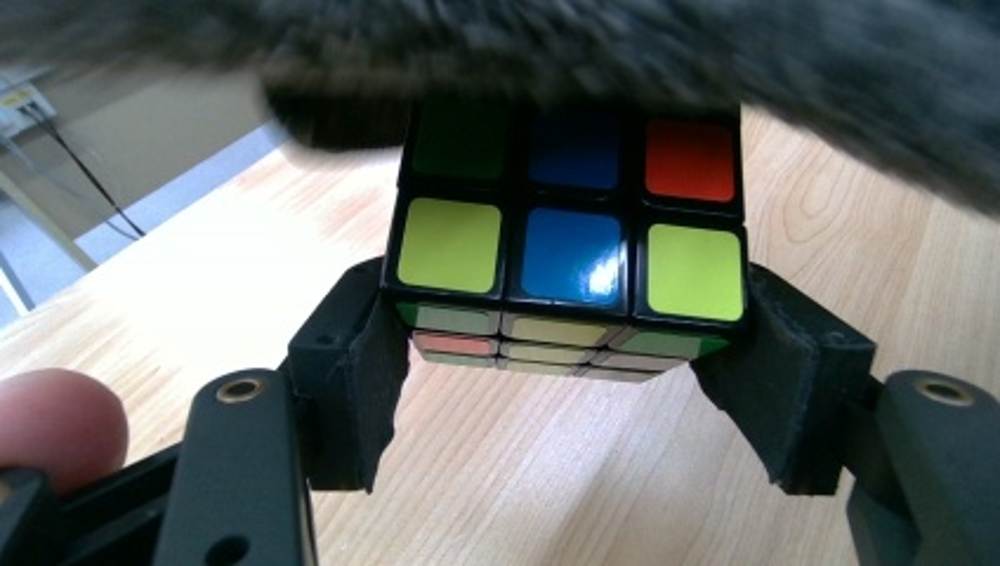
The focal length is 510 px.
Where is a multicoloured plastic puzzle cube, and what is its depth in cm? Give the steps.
Pixel: (571, 237)
Opposite edges: (389, 235), (745, 247)
Span in the image = √((745 − 389)² + (247 − 235)²) = 356 px
Actual span ≈ 5.9 cm
Depth = focal length × actual span / span in the image = 510 × 5.9 / 356 = 8.5 cm
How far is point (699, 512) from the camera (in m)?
0.17
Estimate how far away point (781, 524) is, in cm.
16.4
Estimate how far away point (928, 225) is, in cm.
23.8
